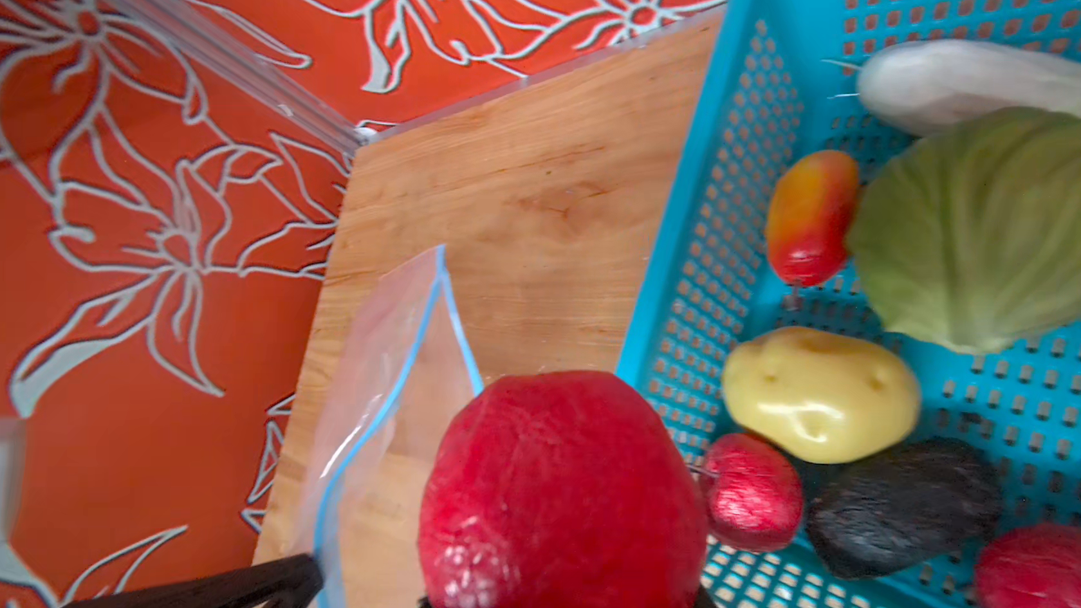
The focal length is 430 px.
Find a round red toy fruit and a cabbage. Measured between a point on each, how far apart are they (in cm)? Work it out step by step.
Round red toy fruit: at (751, 482), depth ≈ 22.5 cm
Cabbage: at (1000, 231), depth ≈ 17.1 cm
Offset in the image plane ≈ 13.3 cm
Depth offset = 22.5 − 17.1 = 5.4 cm
Total distance = √(offset in the image plane² + depth offset²) = √(13.3² + 5.4²) = 14.4 cm
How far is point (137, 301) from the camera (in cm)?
52.1
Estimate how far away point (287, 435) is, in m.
0.606
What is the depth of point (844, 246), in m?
0.250
